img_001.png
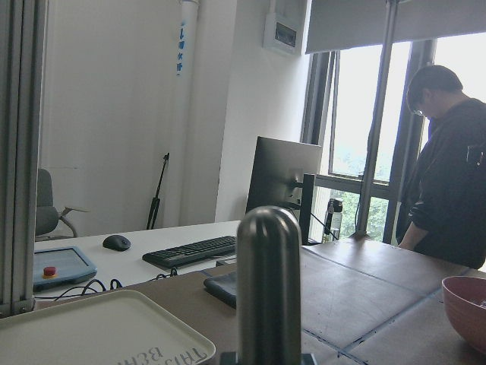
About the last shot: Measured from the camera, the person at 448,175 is 136.0 centimetres away.
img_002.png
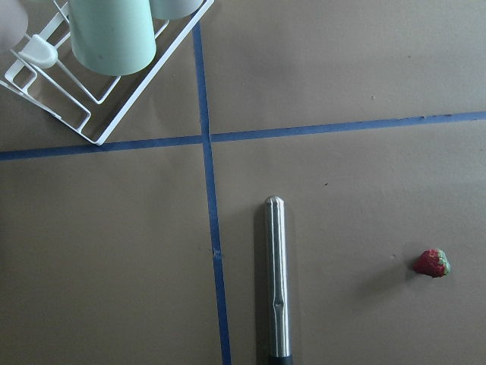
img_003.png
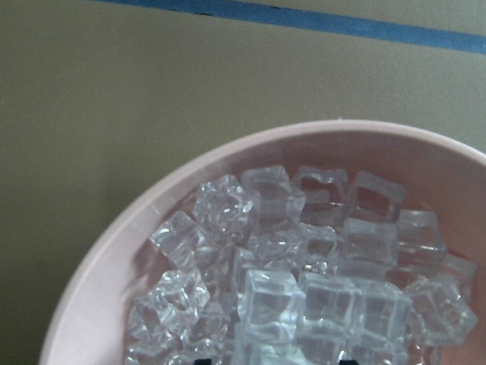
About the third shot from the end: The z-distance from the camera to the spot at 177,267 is 115.0 centimetres.
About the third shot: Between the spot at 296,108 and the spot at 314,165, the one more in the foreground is the spot at 314,165.
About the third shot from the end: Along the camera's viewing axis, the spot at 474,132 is 134.4 centimetres out.
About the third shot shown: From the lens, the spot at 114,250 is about 12.5 centimetres away.
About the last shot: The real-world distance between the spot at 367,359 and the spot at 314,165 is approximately 9.1 centimetres.
